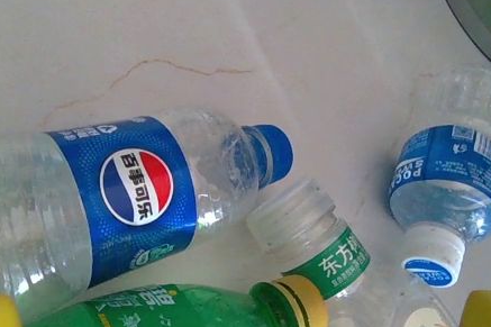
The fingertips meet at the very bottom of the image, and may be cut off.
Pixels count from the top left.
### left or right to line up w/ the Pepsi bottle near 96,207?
left

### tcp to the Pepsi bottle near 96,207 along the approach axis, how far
5 centimeters

